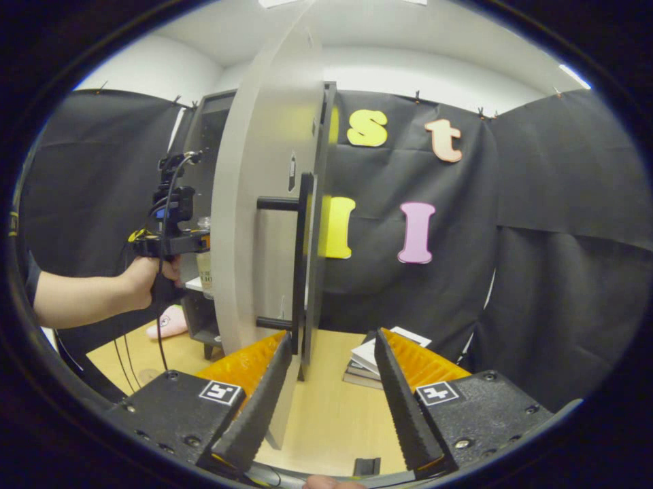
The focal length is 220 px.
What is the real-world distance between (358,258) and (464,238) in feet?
1.694

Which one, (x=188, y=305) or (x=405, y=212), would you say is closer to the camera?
(x=188, y=305)

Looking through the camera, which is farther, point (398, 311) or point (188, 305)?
point (398, 311)

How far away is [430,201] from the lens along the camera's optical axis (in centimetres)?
88.9

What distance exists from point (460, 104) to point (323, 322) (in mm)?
1556

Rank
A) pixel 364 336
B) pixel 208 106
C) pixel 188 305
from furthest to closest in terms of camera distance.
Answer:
pixel 364 336
pixel 188 305
pixel 208 106

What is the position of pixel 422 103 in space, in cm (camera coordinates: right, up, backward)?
(51.2, 87.5, -86.5)

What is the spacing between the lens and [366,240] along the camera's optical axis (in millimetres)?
932

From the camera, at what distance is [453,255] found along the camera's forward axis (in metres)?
0.881

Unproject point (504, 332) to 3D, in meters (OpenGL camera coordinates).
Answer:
(0.799, -0.445, -0.661)

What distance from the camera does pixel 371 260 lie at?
3.049ft

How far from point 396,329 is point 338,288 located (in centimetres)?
33.2

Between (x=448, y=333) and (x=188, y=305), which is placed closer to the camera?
(x=188, y=305)

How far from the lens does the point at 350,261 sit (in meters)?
0.938

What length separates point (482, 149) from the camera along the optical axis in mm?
823

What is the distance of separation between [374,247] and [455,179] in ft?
1.779

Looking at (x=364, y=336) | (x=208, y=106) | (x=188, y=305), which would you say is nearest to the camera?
(x=208, y=106)

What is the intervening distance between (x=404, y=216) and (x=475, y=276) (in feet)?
1.601

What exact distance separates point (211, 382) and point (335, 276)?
888 mm

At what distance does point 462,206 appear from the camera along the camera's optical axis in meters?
0.865

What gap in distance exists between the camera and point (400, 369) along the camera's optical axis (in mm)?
87

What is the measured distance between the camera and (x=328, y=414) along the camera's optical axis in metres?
0.413

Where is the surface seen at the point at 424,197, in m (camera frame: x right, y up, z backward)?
(0.436, 0.240, -0.895)
